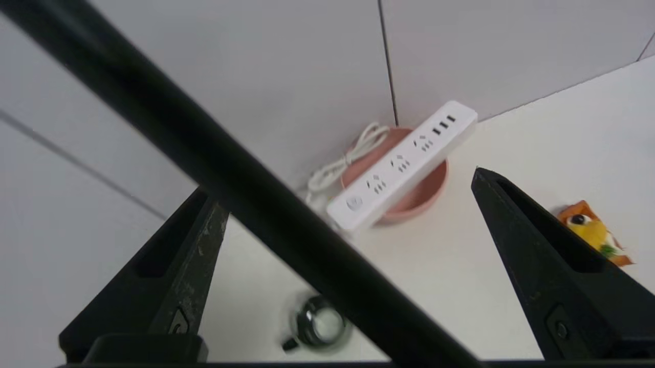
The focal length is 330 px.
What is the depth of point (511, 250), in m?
0.10
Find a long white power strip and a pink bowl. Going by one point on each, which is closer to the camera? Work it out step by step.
Long white power strip: at (358, 207), depth ≈ 40.9 cm
Pink bowl: at (419, 198), depth ≈ 48.0 cm
Compare the depths: 40.9 < 48.0
Closer: long white power strip
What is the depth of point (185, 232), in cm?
8.8
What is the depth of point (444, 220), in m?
0.48
